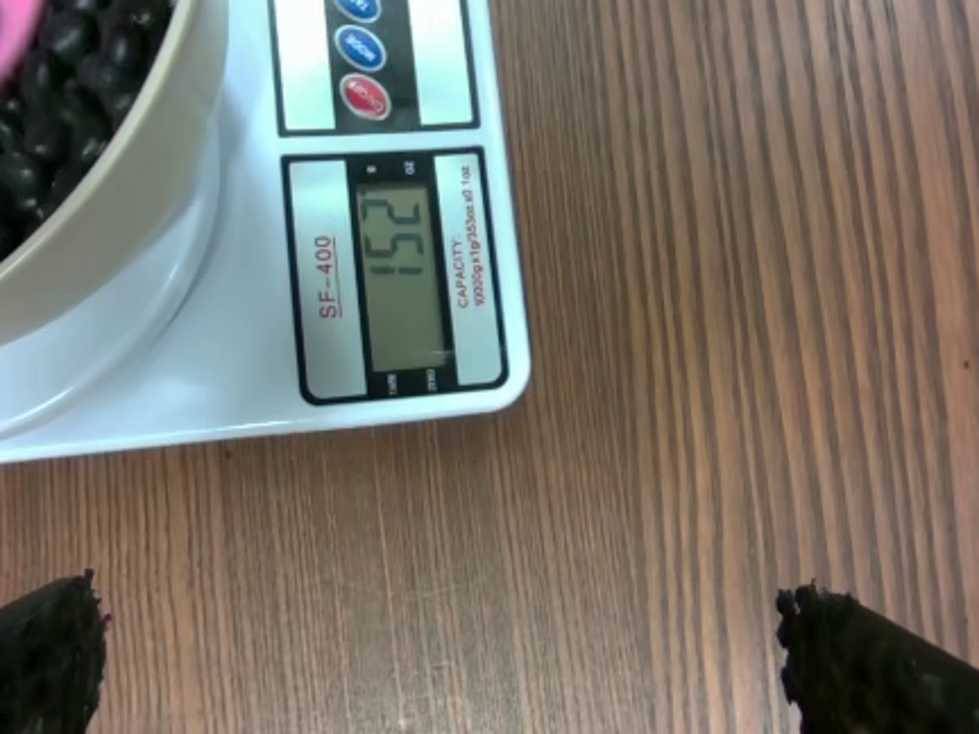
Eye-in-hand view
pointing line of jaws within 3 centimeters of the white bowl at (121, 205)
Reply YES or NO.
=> NO
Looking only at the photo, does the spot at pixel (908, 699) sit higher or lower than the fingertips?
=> The spot at pixel (908, 699) is lower in the photo.
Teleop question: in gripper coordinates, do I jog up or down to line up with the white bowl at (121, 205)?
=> Move the gripper up.
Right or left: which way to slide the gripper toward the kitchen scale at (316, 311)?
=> Should be left.
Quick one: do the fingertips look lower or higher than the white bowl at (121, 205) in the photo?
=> The fingertips are lower in the photo.
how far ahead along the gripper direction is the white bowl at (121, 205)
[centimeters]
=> Roughly 5.2 centimeters ahead of the tips.
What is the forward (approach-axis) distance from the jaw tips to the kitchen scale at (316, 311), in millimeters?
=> Around 111 millimeters forward.
